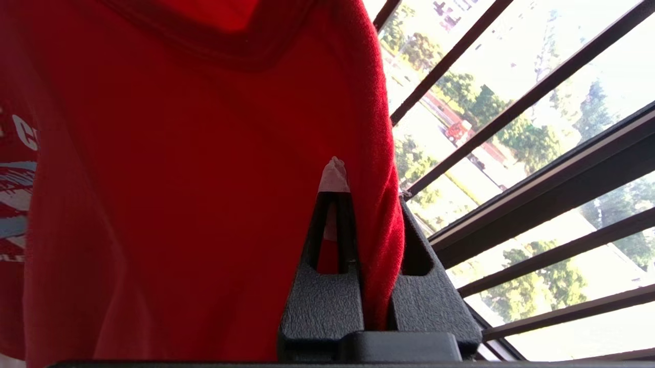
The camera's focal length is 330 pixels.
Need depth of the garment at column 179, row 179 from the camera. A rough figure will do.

about 164 millimetres

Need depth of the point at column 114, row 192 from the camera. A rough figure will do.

about 167 millimetres

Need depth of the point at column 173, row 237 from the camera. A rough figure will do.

about 167 millimetres

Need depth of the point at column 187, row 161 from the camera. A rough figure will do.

about 163 millimetres

